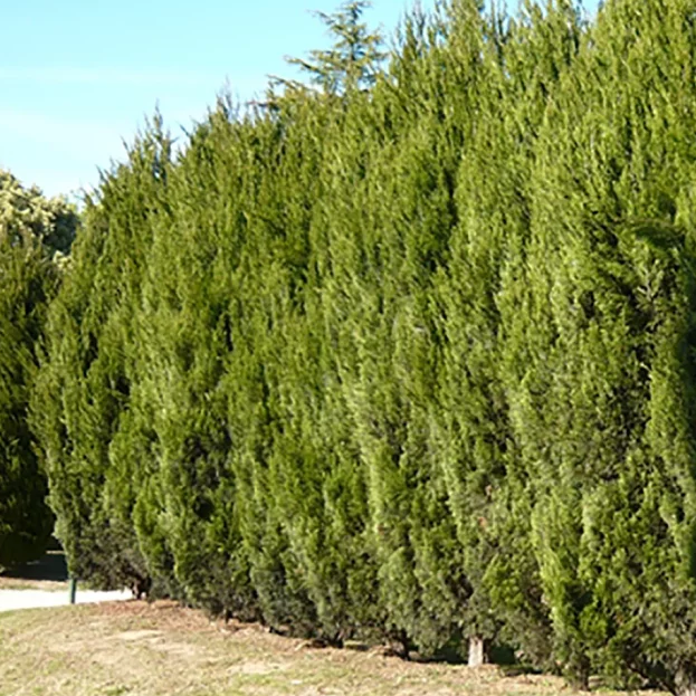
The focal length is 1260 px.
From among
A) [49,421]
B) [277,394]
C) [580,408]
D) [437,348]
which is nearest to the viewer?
[580,408]

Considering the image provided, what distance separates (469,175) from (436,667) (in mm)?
3573

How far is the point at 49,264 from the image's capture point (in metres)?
18.1

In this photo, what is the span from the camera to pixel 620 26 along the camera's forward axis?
24.9 ft

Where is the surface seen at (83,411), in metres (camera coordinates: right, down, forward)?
(-2.62, 0.63, 12.50)

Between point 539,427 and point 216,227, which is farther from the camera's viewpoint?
point 216,227

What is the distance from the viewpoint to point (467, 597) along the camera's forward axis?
27.7 feet

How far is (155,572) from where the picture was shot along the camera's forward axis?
1173 centimetres

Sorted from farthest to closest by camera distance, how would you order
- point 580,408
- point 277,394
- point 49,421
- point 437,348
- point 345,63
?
point 345,63, point 49,421, point 277,394, point 437,348, point 580,408

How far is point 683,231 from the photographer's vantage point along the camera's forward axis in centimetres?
669

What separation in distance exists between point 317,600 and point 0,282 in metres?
9.39

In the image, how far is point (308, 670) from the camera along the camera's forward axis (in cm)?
910

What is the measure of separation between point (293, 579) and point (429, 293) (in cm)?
290

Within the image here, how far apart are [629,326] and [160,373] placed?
5539mm

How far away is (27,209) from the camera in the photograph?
77.7 ft

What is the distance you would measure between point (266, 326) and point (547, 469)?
143 inches

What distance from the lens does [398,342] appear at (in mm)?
8611

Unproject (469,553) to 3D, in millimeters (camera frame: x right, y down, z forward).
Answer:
(788, 1330, 8105)

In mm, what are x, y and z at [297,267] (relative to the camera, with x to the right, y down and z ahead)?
(-403, -646, 10106)

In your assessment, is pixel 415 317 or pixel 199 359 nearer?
pixel 415 317

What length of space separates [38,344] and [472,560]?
305 inches

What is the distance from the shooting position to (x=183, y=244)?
37.6 ft
